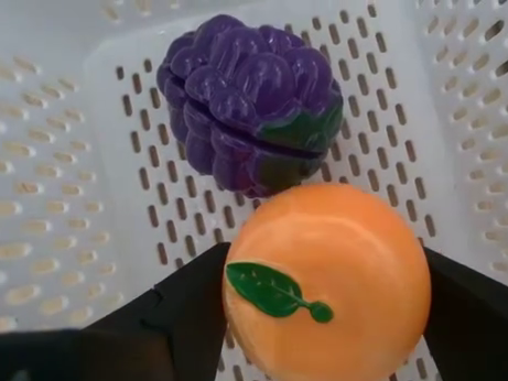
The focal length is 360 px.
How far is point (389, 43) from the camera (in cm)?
13.6
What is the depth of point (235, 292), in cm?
8.1
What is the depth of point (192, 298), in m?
0.07
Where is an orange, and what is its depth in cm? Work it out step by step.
Position in the image: (324, 236)
Edge pixels: (224, 289), (429, 289)
Span in the image = 429 - 224 = 205 px
Physical span ≈ 4.7 cm
Depth = focal length · physical span / span in the image = 360 · 4.7 / 205 = 8.3 cm
